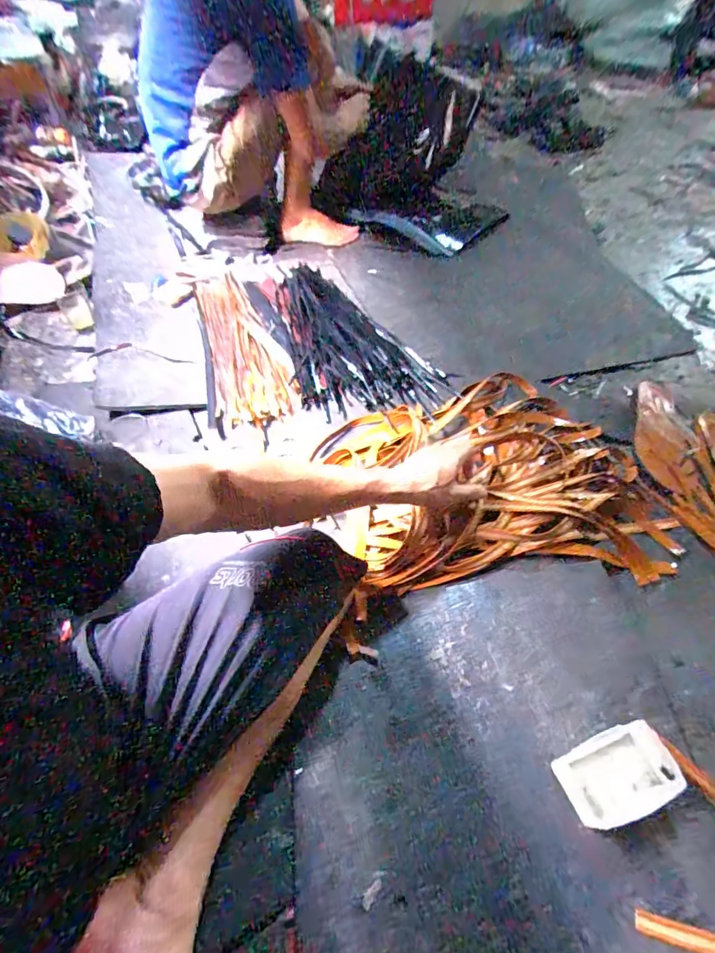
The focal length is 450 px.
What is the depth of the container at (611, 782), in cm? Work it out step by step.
Edge pixels: (571, 803), (668, 749)
Physical span ~ 11.4 cm
Span in pixels = sqrt((668 - 571)**2 + (803 - 749)**2) = 111 px
Depth = focal length * physical span / span in pixels = 450 * 11.4 / 111 = 46.2 cm
